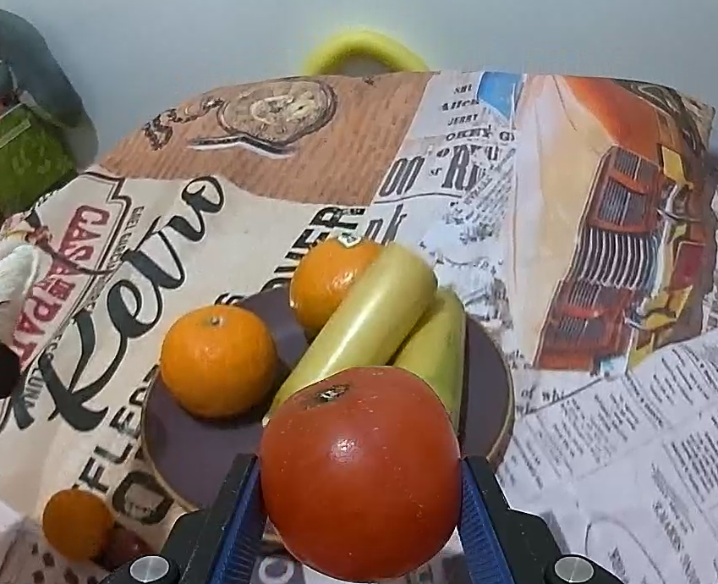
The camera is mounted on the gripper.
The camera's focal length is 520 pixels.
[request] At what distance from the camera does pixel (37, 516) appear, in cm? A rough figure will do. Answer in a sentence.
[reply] Pixel (37, 516) sits 23 cm from the camera.
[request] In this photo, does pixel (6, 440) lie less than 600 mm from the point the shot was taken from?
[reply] yes
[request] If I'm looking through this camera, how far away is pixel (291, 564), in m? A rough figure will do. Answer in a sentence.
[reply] Looking through the camera, pixel (291, 564) is about 0.20 m away.
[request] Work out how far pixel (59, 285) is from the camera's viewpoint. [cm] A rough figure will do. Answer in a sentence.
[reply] The z-distance from the camera to pixel (59, 285) is 40 cm.
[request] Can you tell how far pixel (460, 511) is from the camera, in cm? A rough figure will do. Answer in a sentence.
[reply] The estimated depth of pixel (460, 511) from the camera is 10 cm.
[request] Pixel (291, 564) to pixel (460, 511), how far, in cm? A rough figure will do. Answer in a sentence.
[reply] The distance of pixel (291, 564) from pixel (460, 511) is about 13 cm.
